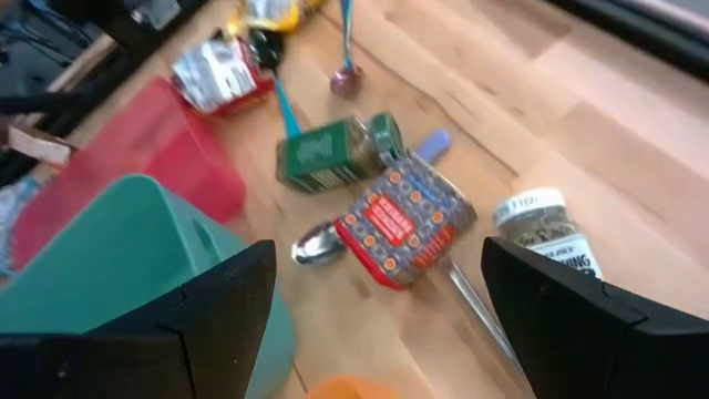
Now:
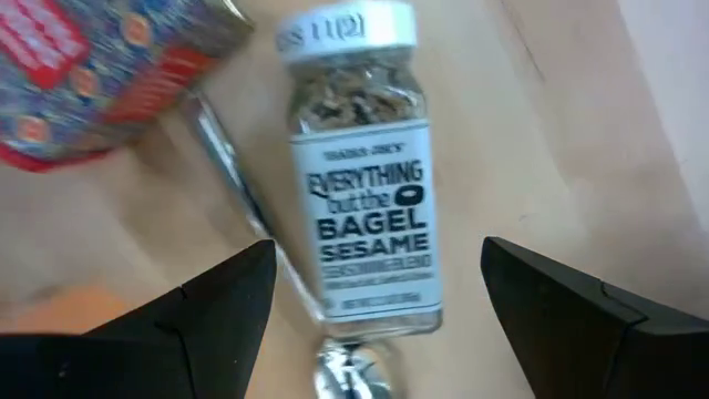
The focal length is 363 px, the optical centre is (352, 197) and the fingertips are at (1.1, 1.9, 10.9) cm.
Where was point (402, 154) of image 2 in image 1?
[574, 252]
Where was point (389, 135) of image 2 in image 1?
[563, 244]
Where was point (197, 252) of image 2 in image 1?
[446, 352]
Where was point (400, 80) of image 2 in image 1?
[561, 219]
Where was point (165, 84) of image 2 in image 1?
[439, 244]
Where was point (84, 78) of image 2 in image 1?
[414, 239]
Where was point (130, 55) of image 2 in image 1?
[432, 228]
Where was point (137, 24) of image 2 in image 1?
[437, 214]
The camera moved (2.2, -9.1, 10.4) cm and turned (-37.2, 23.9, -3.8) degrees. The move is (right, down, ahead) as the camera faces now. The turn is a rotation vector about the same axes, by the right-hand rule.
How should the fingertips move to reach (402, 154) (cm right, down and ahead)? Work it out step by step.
Same point in image 1: (574, 252)
Lens distortion: small
Corrected for the turn = (574, 252) rotated by (37.2, -23.9, 3.8) degrees = (413, 16)
Parallax in y = 16 − 154 = -138 px
Pixels from centre = 16 − 197 = -181 px
Depth = (focal length × move down − pixels from centre × move ahead) / parallax = (363 × (-9.1) − (-181) × 10.4) / (-138) = (-3303.3 − (-1882.4)) / (-138) = -1420.9 / (-138) = 10.3 cm
Right of the camera = (x − centre x) × depth / focal length = (402 − 352) × 10.3 / 363 = 1.4 cm
Down from the camera = (y − centre y) × depth / focal length = (154 − 197) × 10.3 / 363 = -1.2 cm
Offset = (right, down, depth) − fingertips = (1.4, -1.2, 10.3) − (1.1, 1.9, 10.9) = (0.3, -3.1, -0.6) cm
Between the fingers? no
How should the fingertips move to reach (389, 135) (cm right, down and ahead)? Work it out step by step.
Same point in image 1: (563, 244)
Lens distortion: small
Corrected for the turn = (563, 244) rotated by (37.2, -23.9, 3.8) degrees = (406, 7)
Parallax in y = 7 − 135 = -128 px
Pixels from centre = 7 − 197 = -190 px
Depth = (focal length × move down − pixels from centre × move ahead) / parallax = (363 × (-9.1) − (-190) × 10.4) / (-128) = (-3303.3 − (-1976)) / (-128) = -1327.3 / (-128) = 10.4 cm
Right of the camera = (x − centre x) × depth / focal length = (389 − 352) × 10.4 / 363 = 1.1 cm
Down from the camera = (y − centre y) × depth / focal length = (135 − 197) × 10.4 / 363 = -1.8 cm
Offset = (right, down, depth) − fingertips = (1.1, -1.8, 10.4) − (1.1, 1.9, 10.9) = (0.0, -3.7, -0.5) cm
Between the fingers? no
